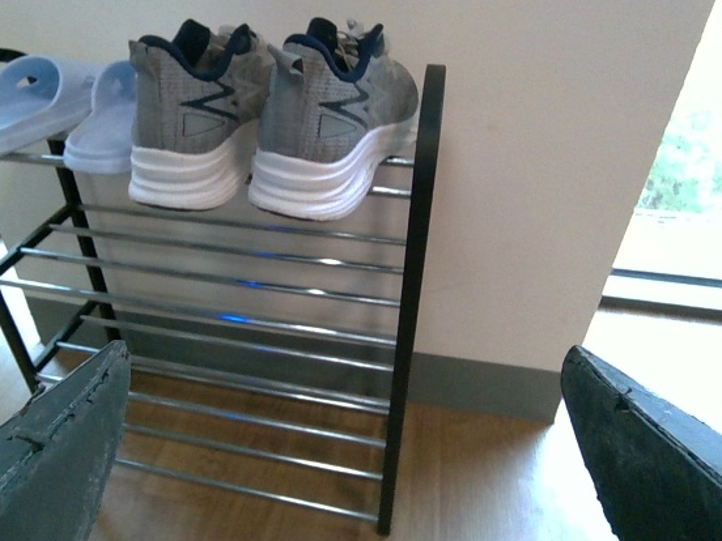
What lateral offset separates the rack at (410, 315) from the gripper's fingertips? Give it in mm. A rough figure will do.
80 mm to the right
What advance is still needed to bring the fingertips level with the rack at (410, 315)? Give it in mm. A rough figure will do.
273 mm
